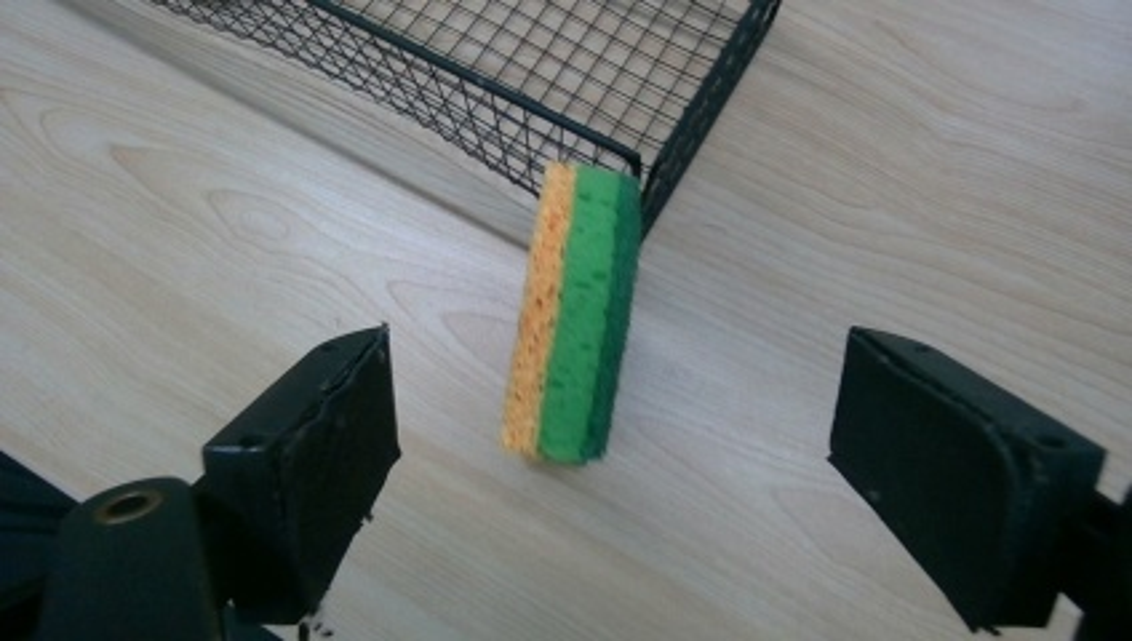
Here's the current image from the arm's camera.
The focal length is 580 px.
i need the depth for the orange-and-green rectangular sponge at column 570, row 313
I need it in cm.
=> The orange-and-green rectangular sponge at column 570, row 313 sits about 13.8 cm away.
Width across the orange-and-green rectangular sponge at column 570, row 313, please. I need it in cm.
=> Somewhere near 2.7 cm.
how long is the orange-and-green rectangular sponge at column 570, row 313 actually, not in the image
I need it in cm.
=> Roughly 7.7 cm at its longest.
